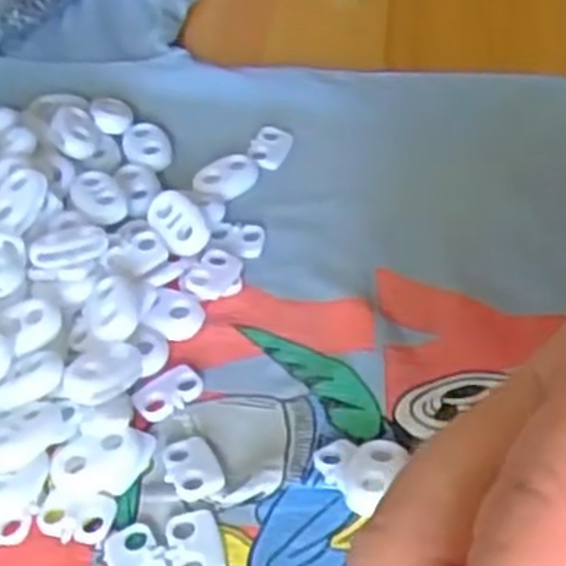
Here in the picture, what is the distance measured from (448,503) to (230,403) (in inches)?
4.89

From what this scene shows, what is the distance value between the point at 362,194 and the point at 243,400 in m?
0.087

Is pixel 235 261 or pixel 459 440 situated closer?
pixel 459 440

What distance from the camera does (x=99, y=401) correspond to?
0.759ft

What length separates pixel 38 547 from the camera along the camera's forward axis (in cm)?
21.9

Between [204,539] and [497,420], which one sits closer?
[497,420]

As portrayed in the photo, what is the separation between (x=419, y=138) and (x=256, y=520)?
14.8 cm

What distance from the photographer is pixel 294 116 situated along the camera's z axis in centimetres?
32.0

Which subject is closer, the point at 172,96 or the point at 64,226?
the point at 64,226

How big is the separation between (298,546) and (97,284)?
0.094 metres

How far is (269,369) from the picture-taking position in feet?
0.823

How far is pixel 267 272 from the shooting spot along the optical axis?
27.4cm

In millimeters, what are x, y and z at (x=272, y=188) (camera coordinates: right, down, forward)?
(-3, -30, 298)

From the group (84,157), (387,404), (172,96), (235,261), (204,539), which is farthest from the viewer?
(172,96)

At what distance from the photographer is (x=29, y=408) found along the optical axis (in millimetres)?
233

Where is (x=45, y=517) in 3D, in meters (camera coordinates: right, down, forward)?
(-0.057, 0.057, 0.223)

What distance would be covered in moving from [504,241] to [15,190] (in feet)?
0.479

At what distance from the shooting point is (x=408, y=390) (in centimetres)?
24.1

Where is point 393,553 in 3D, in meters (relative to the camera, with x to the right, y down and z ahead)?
(0.015, 0.036, 0.123)

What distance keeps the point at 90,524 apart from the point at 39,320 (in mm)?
57

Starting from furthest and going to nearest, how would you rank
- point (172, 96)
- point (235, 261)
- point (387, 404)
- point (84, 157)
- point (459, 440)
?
point (172, 96)
point (84, 157)
point (235, 261)
point (387, 404)
point (459, 440)

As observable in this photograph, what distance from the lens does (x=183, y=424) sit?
239 mm

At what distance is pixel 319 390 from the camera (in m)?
0.243
